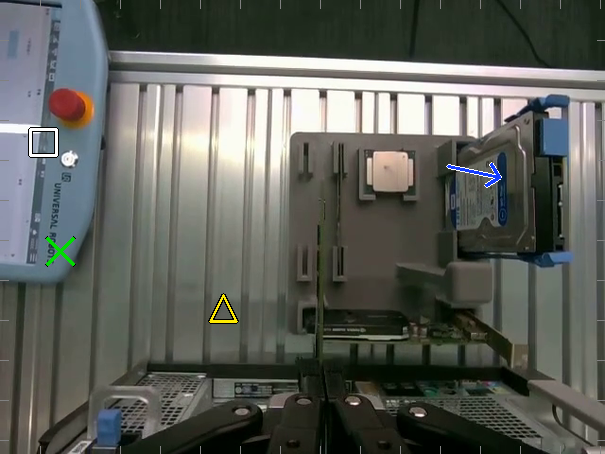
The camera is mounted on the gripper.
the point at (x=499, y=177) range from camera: 30 cm
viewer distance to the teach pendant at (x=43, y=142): 37 cm
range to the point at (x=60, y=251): 36 cm
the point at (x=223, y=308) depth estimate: 40 cm
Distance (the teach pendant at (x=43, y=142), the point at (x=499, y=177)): 43 cm
